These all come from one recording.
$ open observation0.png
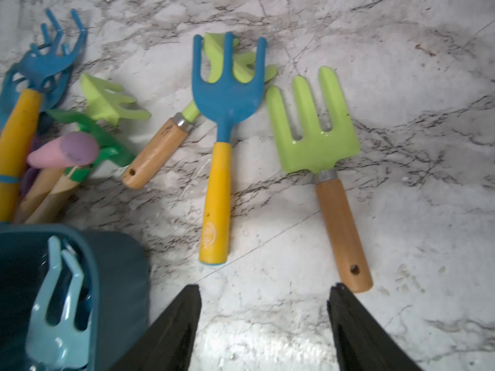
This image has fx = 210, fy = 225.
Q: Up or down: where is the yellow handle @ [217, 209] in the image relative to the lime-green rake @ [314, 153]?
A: down
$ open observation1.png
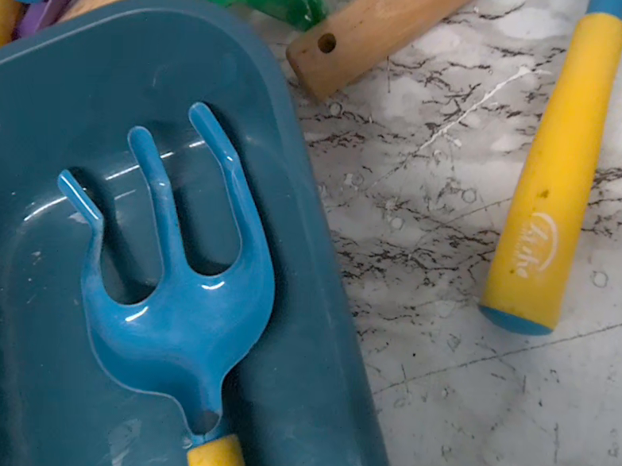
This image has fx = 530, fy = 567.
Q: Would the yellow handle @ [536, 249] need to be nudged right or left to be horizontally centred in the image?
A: left
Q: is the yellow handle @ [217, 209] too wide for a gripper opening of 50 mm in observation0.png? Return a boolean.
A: False
